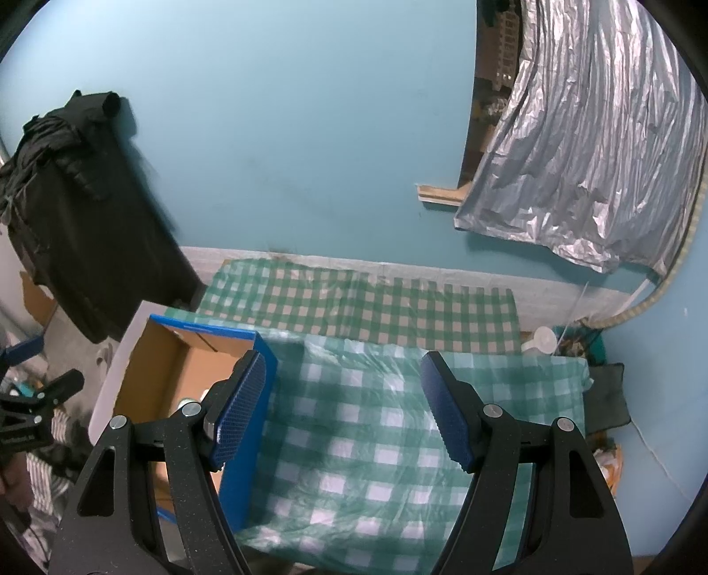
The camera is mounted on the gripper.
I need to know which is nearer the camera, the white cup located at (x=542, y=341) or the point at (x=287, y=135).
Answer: the point at (x=287, y=135)
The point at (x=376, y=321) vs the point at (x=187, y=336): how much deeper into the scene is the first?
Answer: 42.4 centimeters
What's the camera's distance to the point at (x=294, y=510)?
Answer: 29.6 centimeters
